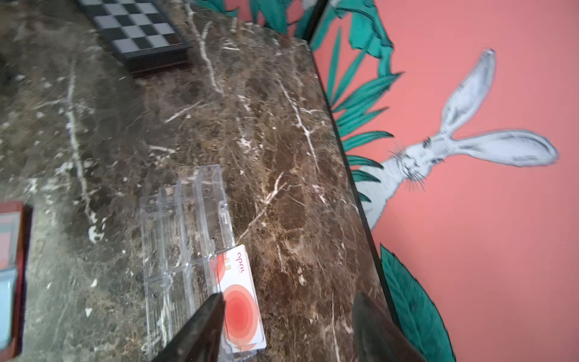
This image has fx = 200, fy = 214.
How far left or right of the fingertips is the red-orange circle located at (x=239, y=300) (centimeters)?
4.7 to the left
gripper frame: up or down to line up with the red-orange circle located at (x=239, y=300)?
down
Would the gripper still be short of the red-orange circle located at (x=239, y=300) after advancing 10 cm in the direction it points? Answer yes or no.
No
